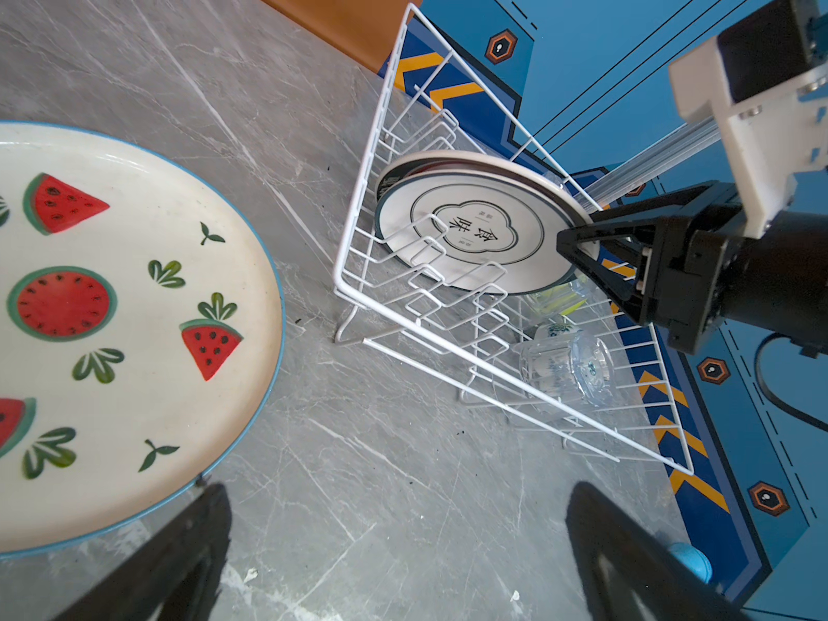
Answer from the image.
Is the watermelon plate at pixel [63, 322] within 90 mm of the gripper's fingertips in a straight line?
no
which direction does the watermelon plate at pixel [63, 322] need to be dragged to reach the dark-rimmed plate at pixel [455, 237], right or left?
right
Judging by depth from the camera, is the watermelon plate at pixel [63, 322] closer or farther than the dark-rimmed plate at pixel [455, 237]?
closer
